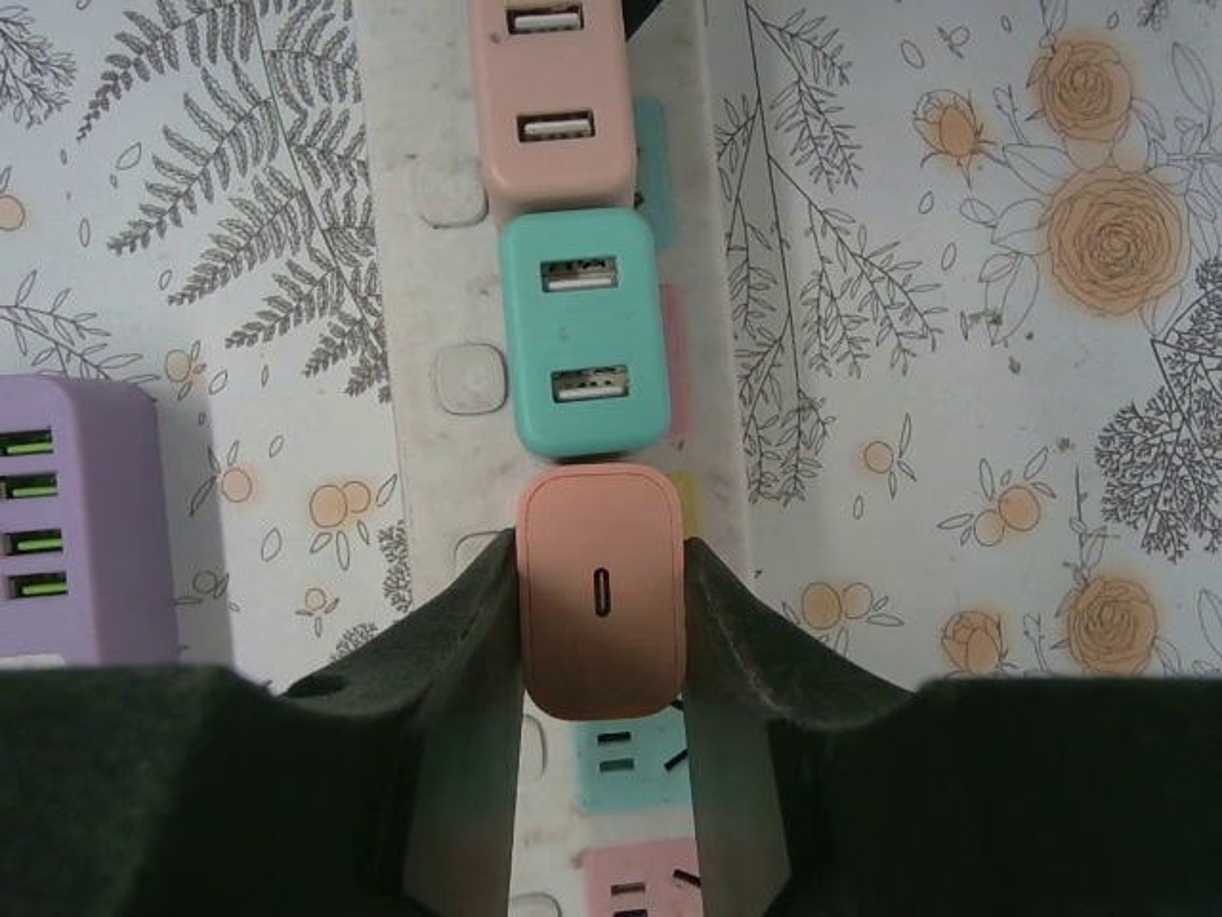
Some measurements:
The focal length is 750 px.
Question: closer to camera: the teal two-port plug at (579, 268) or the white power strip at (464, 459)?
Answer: When the teal two-port plug at (579, 268) and the white power strip at (464, 459) are compared by distance to the camera, the closer is the teal two-port plug.

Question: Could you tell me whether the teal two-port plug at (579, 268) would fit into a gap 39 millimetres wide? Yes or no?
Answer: Yes.

